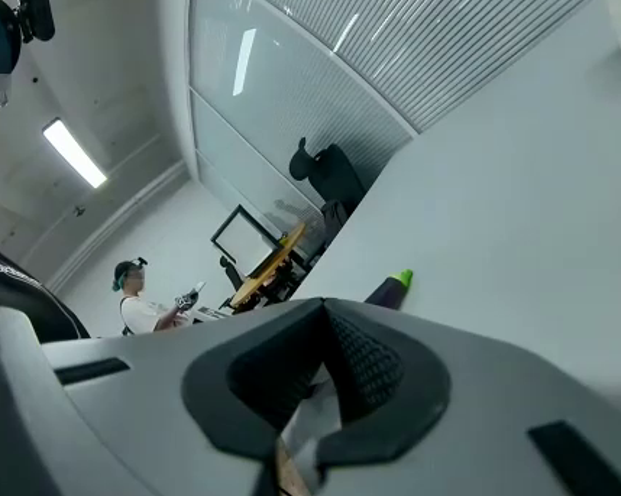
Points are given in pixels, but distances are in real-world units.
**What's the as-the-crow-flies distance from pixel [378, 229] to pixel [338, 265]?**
15.0cm.

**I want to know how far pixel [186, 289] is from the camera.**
352.3cm.

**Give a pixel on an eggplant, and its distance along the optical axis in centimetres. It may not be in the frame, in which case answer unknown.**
[388, 289], 29.0cm

